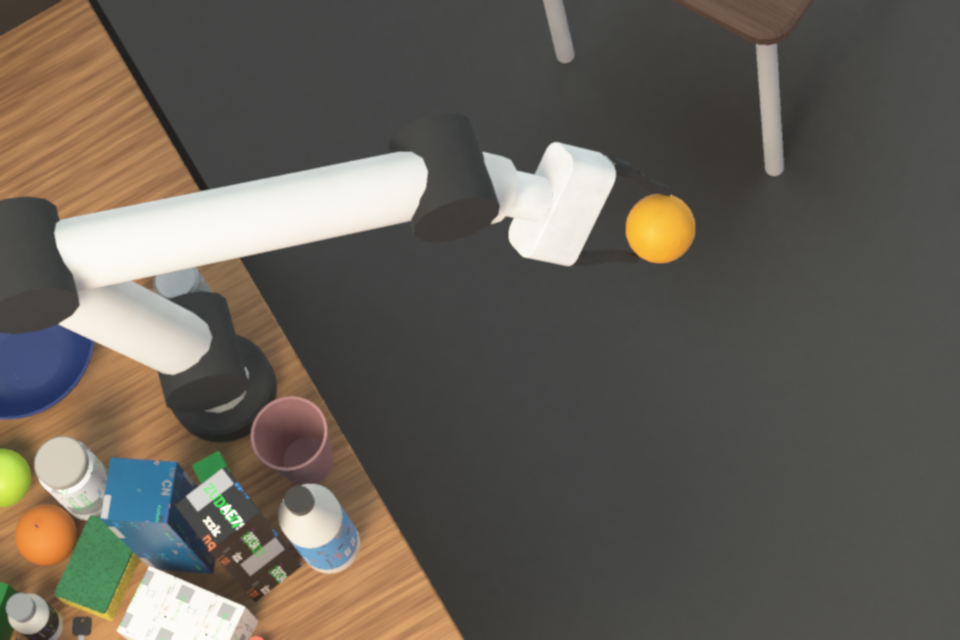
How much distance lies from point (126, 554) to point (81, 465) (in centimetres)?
12.3

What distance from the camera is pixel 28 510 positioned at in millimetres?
2758

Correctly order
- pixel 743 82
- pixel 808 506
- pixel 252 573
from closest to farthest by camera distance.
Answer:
pixel 252 573 → pixel 808 506 → pixel 743 82

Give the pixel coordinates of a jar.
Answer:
(72, 475)

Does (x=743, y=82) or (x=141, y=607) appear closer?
(x=141, y=607)

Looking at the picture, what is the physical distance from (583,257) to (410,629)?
0.45 meters

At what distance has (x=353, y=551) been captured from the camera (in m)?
2.72

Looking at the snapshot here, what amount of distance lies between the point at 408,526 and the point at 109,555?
920 mm

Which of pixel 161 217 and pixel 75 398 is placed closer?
pixel 161 217

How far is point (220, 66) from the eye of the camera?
154.42 inches

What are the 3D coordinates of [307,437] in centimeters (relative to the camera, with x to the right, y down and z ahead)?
(-19.5, 13.3, 279.2)

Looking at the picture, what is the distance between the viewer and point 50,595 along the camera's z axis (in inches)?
109.10

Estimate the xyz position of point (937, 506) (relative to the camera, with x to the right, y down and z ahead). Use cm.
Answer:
(65.1, 26.5, 350.7)

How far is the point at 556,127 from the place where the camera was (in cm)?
380.2

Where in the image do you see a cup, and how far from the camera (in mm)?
[293,440], 2790 mm

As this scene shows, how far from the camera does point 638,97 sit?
380.1cm

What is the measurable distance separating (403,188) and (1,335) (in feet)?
2.05

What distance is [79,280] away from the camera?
2398mm

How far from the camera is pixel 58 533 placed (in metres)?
2.74
